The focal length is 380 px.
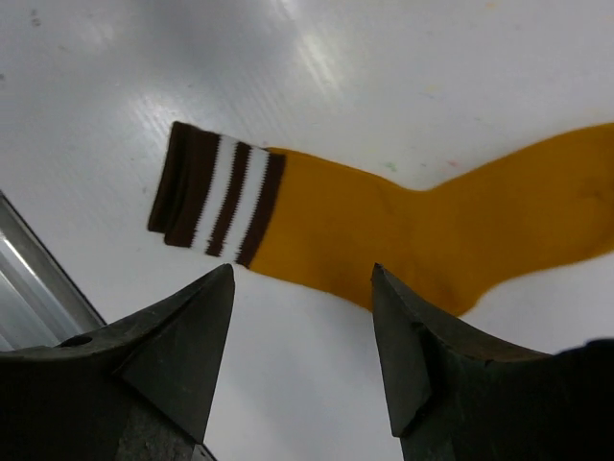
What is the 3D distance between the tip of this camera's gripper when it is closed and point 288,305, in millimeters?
109

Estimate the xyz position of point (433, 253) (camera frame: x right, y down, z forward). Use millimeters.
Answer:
(75, 15, 240)

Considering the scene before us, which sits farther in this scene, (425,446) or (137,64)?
(137,64)

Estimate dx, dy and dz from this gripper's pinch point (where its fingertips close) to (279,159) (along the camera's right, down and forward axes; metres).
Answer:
(-0.017, -0.061, 0.085)

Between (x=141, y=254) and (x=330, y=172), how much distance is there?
134mm

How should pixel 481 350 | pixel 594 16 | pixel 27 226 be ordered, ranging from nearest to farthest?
pixel 481 350, pixel 594 16, pixel 27 226

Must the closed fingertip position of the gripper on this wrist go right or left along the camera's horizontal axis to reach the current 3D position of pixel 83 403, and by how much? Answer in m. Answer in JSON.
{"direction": "left", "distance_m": 0.029}

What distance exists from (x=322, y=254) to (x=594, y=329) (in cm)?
19.6

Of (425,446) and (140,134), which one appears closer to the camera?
(425,446)

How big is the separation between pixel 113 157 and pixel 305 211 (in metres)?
0.12

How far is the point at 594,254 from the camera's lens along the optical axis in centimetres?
23.8

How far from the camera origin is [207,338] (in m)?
0.11

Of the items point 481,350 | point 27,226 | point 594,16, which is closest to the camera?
point 481,350

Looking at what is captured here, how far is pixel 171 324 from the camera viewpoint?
0.290ft

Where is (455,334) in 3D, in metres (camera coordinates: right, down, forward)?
(0.031, 0.023, 0.082)

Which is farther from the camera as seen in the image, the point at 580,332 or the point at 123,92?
the point at 580,332

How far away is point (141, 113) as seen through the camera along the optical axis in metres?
0.23

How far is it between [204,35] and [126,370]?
0.693 ft

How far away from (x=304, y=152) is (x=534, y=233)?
15.5 centimetres

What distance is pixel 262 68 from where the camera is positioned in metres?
0.23

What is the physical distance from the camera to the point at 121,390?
65mm

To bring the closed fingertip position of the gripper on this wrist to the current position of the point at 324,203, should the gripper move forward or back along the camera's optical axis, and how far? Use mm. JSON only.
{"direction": "forward", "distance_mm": 88}

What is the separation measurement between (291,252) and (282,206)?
30 mm

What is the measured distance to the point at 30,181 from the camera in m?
0.24

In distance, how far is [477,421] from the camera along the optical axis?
5.7 cm

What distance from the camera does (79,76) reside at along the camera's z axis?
22.5 centimetres

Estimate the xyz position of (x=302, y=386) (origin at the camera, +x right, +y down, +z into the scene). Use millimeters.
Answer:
(-9, 111, 264)
